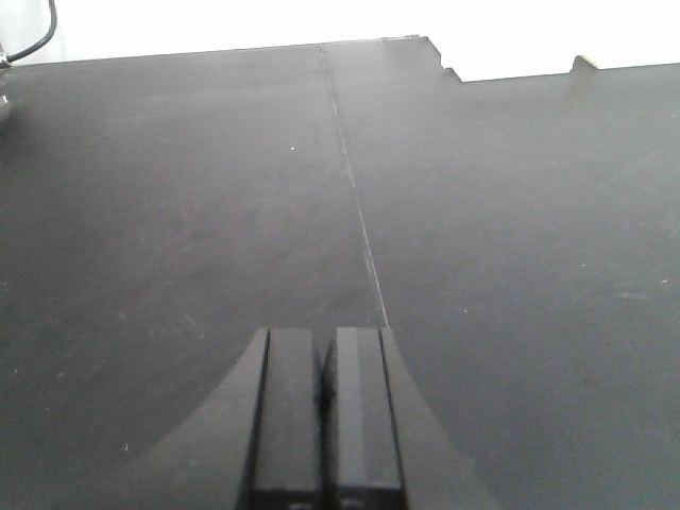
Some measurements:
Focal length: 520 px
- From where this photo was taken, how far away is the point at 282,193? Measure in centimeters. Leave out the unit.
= 43.9
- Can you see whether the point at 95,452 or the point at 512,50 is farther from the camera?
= point at 512,50
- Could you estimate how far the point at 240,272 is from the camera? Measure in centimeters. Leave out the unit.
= 35.7
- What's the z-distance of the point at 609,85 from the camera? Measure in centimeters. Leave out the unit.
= 58.0
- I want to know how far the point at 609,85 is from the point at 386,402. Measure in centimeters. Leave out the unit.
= 60.6
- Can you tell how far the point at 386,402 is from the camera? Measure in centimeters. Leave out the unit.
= 8.7
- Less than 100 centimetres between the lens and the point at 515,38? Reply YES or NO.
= YES.
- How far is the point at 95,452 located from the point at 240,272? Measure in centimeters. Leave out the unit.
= 14.0
